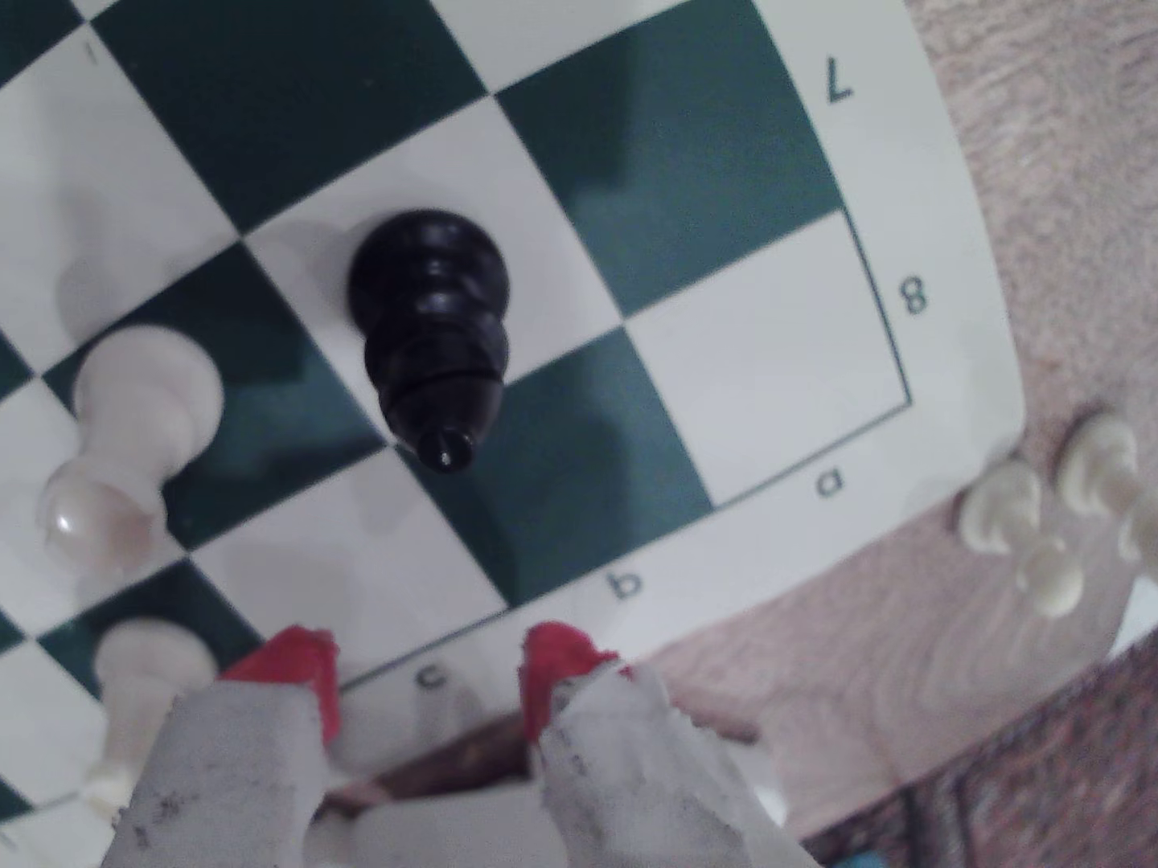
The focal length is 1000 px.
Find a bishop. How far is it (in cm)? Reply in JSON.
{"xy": [432, 329], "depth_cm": 10.8}
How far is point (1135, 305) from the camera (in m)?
0.136
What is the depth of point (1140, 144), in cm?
11.9
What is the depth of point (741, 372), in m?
0.140
